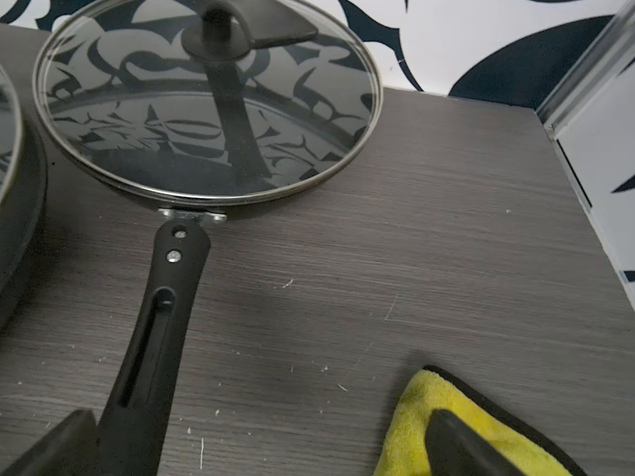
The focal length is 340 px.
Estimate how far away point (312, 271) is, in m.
0.304
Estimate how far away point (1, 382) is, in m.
0.240
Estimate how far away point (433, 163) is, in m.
0.397
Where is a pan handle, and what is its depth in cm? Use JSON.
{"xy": [134, 421], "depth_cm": 13.4}
